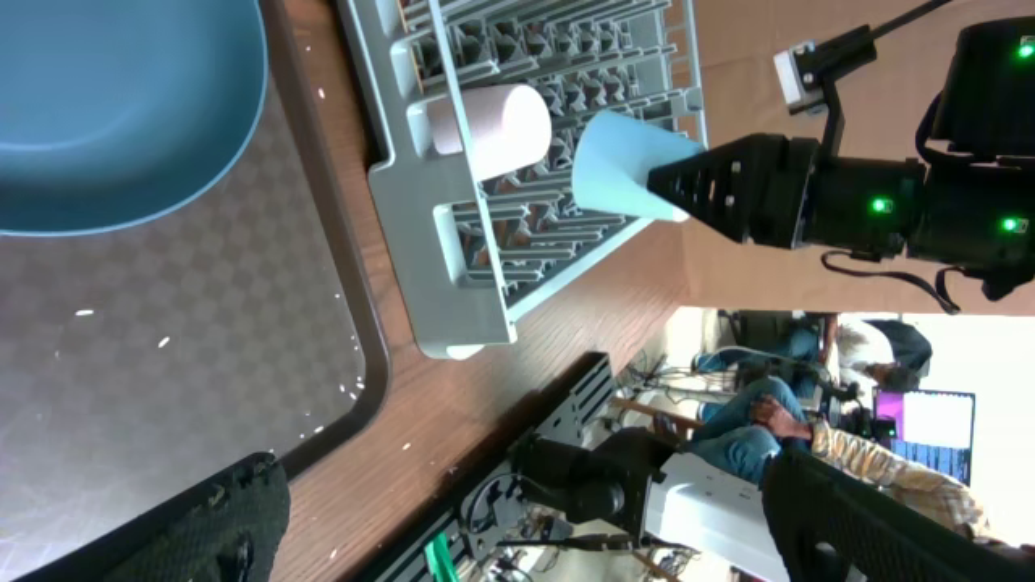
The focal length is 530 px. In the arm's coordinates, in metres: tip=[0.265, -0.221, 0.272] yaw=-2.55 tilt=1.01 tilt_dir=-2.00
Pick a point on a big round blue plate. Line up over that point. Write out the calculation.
Big round blue plate: pixel (135, 73)
Going straight down, the gripper lands at: (70, 356)
Gap right in the image ≈ 0.024 m
Gap up in the image ≈ 0.149 m
Image right, in the arm's axes = (cos(yaw), sin(yaw)) = (cos(-2.55), sin(-2.55)) = (-0.830, -0.558)
Image up, in the arm's axes = (-sin(yaw), cos(yaw)) = (0.558, -0.830)
Move = gap right × image right + gap up × image up = 0.024 × (-0.830, -0.558) + 0.149 × (0.558, -0.830) = (0.063, -0.137) m
Goal = tip + move = (0.265, -0.221) + (0.063, -0.137) = (0.328, -0.358) m
Length of the move = √(0.063² + (-0.137)²) = 0.151 m
Lined up already (within 0.02 m)? 0.151 ≥ 0.02, so no
